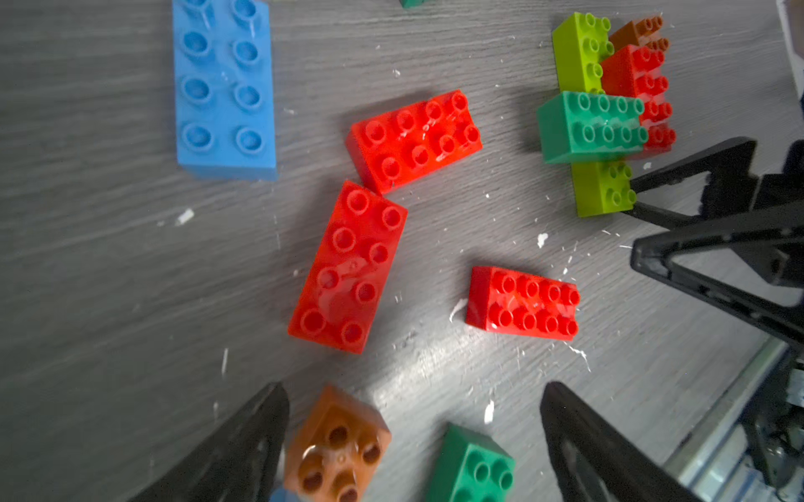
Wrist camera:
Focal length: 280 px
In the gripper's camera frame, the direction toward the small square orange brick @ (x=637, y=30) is up.
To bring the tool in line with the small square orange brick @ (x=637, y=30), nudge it right.
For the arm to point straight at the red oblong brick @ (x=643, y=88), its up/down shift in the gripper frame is 89 mm up.
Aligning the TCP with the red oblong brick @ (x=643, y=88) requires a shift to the right.
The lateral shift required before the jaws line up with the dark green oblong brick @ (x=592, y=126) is 105 mm right.
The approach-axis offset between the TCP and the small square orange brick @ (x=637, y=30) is 199 mm.
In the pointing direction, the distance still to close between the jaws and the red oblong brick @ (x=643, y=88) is 140 mm.
